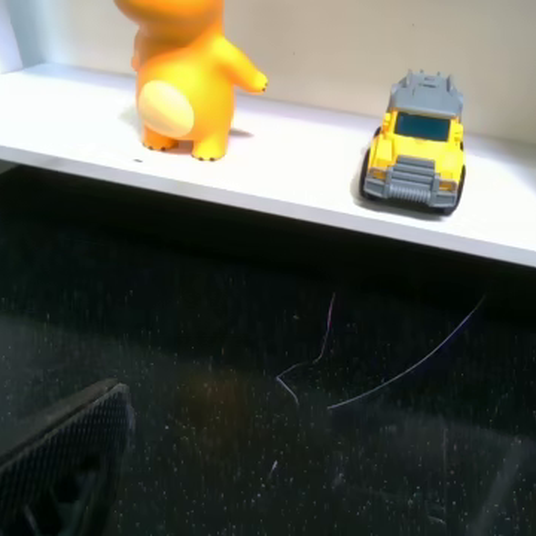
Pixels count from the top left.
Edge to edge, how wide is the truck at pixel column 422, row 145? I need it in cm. 5.3
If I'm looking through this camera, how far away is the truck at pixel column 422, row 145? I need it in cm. 28.5
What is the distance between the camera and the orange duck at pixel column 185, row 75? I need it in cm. 30.4
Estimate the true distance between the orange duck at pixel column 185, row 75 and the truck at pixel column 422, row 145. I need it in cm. 15.5
